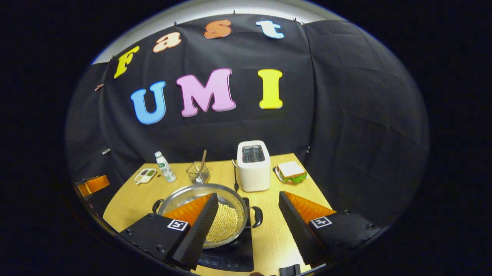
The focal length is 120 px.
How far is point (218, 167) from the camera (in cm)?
69.8
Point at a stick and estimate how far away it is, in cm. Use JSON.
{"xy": [203, 158], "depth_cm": 58.9}
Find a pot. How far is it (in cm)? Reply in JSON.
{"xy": [192, 193], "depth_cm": 38.5}
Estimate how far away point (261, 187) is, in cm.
47.0
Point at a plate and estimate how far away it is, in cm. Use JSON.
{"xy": [278, 175], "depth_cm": 55.2}
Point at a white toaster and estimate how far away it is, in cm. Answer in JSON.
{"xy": [253, 165], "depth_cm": 43.0}
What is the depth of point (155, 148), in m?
0.78
